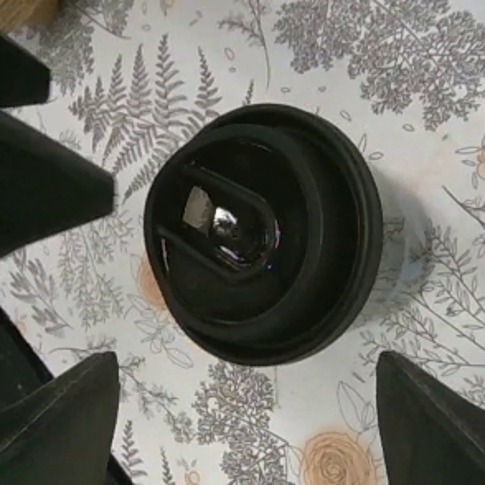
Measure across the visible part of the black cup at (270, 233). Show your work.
Real size ≈ 8.1 cm
Edge pixels: (161, 288), (375, 181)
Apparent size = √((375 - 161)² + (288 - 181)²) = 239 px
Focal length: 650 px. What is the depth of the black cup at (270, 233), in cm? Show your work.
Distance = focal length · real size / apparent size = 650 · 8.1 / 239 = 22.0 cm
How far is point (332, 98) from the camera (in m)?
0.317
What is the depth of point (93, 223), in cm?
41.2
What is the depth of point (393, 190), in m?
0.299
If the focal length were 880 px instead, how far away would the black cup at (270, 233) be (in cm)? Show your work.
Distance = focal length · real size / apparent size = 880 · 8.1 / 239 = 29.8 cm
